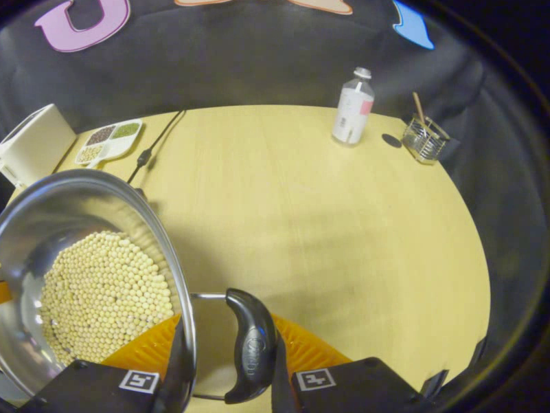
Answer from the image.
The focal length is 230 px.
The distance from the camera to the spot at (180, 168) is 350 millimetres.
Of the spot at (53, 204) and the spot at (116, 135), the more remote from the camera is the spot at (116, 135).
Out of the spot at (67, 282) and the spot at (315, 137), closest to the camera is the spot at (67, 282).
